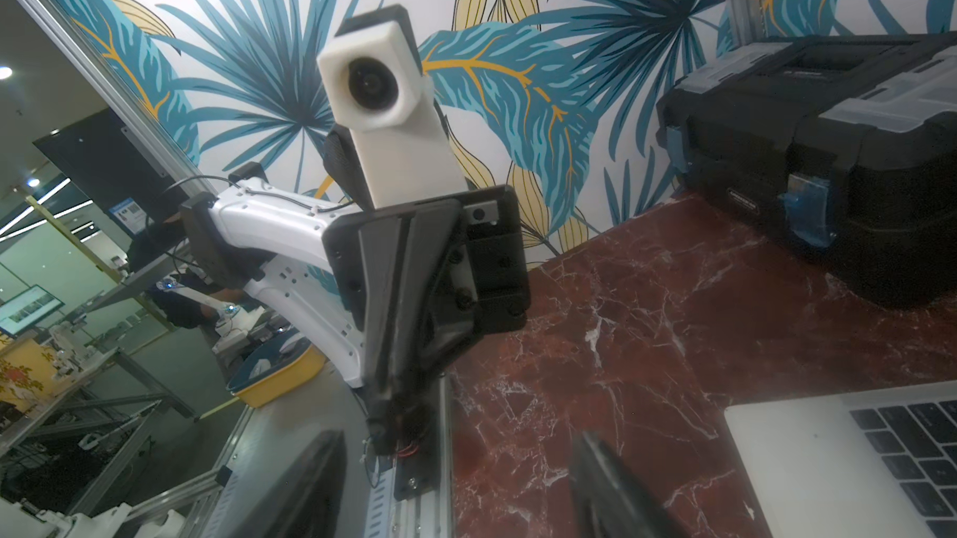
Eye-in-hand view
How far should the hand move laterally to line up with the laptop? Right: 33.5 cm
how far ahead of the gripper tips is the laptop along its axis 12.9 cm
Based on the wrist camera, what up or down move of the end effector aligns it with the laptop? Down: 19.5 cm
